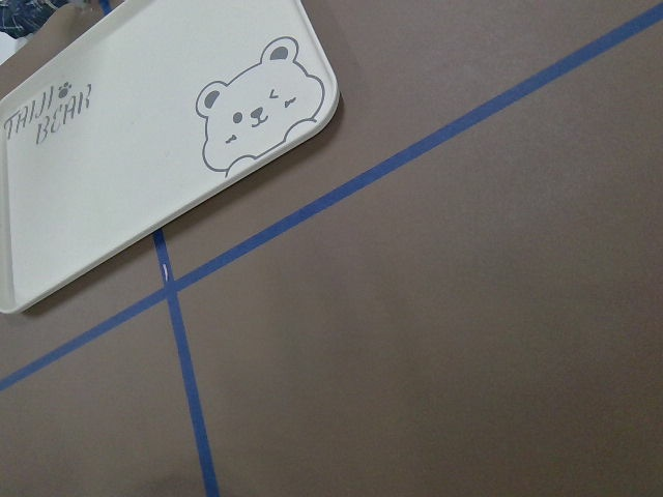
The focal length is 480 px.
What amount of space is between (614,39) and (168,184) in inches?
13.34

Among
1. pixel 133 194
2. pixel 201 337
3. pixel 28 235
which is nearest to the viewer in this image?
pixel 201 337

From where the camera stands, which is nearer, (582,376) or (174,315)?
(582,376)

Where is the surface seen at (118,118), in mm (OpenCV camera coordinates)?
(-205, -123, 459)

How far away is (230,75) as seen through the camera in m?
0.411

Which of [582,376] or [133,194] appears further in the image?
[133,194]

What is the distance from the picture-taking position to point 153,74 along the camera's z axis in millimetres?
455

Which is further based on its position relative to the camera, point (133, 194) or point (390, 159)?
point (133, 194)

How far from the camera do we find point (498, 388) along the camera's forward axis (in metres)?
0.263

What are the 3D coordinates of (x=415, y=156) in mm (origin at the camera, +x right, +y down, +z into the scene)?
(56, -60, 320)

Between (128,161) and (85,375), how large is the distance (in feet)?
0.622

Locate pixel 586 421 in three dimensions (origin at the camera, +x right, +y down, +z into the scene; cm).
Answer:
(12.9, 8.9, 24.2)

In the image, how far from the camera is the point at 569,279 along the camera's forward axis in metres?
0.263

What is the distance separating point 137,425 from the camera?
0.357 metres

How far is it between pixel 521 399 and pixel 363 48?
0.267 metres

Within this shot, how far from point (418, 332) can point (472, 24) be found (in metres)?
0.214

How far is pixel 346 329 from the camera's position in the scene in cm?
30.8

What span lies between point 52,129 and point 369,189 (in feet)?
1.219

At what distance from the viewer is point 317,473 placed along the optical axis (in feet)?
0.955

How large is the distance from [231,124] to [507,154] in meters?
0.220

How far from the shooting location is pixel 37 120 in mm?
516

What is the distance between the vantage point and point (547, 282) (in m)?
0.267

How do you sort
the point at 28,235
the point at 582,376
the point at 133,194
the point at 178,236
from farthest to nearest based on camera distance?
the point at 28,235 → the point at 133,194 → the point at 178,236 → the point at 582,376
